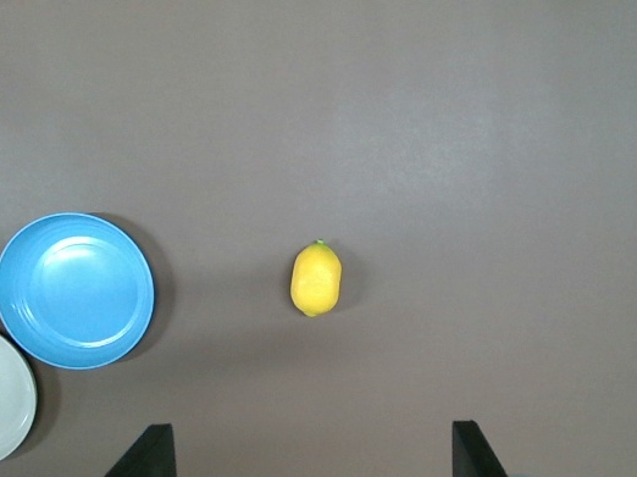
Query: In the wrist-mounted camera's picture, how far above or below the tool's aim does the lemon at [316, 264] appear (cm)?
Result: Up: 0.8 cm
Query: How far back from the lens is the lemon at [316, 264] (cm)?
Result: 54.1 cm
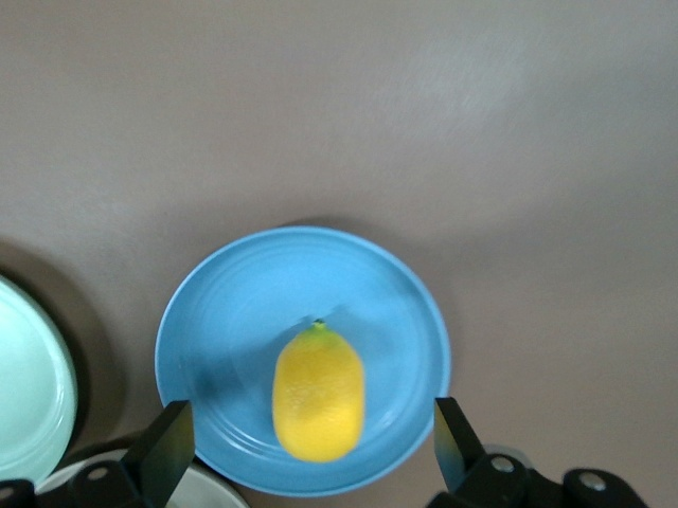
Query: In the wrist-mounted camera's picture, how far above or below the tool's aim does the blue plate at [262, 288] appear (cm)?
Result: Up: 2.5 cm
Query: How far back from the lens is the blue plate at [262, 288] (cm)?
Result: 27.5 cm
